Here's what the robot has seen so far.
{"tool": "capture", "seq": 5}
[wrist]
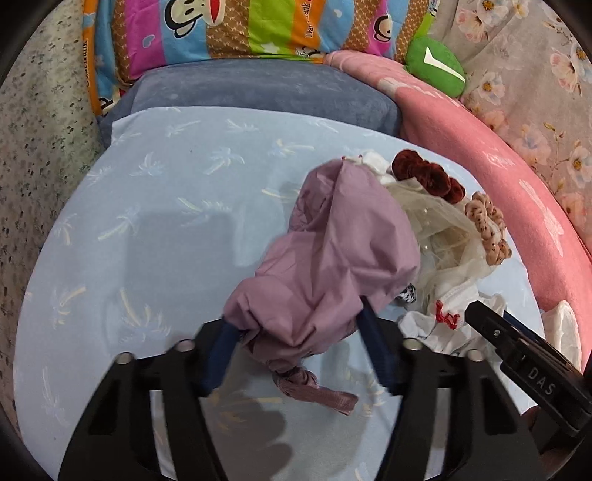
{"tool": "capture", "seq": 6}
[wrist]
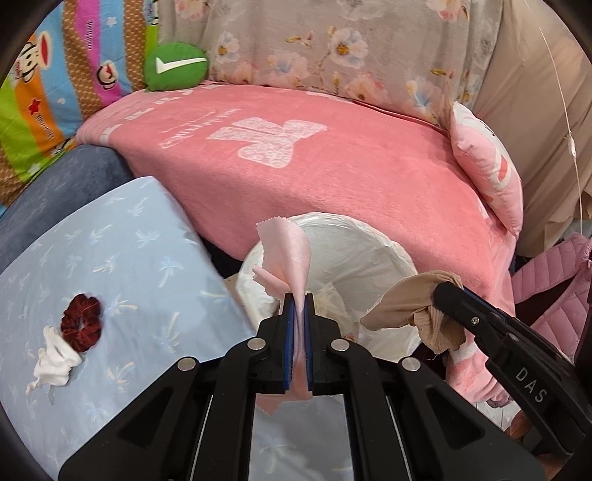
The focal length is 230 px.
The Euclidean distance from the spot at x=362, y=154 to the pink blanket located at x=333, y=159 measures 9 cm.
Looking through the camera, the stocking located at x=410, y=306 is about 15 cm away.
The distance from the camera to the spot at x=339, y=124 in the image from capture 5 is 33 cm.
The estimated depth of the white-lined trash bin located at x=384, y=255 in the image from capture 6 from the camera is 35 cm.
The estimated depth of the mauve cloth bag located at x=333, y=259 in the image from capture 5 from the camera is 11 cm.
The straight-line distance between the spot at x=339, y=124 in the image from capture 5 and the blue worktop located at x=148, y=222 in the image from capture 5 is 30 cm.
